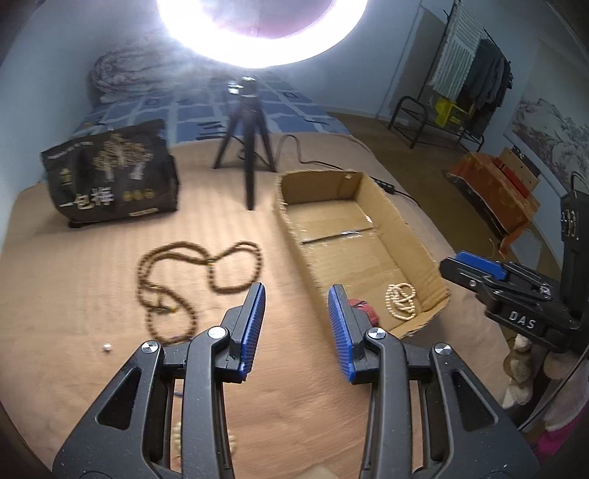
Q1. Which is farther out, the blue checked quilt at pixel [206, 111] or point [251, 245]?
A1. The blue checked quilt at pixel [206, 111]

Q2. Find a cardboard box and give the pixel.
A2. [412, 236]

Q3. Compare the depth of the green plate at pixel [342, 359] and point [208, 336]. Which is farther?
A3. Not in this picture

